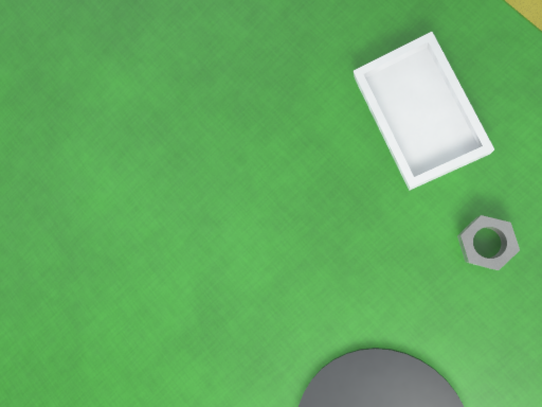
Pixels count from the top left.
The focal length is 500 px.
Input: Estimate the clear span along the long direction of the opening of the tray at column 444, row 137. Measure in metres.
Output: 0.07
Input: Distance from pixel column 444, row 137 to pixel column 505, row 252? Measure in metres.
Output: 0.07
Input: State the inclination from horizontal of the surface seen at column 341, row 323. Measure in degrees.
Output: 0
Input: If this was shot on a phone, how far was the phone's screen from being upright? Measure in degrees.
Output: 76
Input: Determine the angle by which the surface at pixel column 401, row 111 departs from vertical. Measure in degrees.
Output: 90
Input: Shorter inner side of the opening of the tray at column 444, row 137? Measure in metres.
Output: 0.04
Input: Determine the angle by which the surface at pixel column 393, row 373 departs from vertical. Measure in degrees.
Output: 90
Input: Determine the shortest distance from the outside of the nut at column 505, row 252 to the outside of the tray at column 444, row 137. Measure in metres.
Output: 0.03
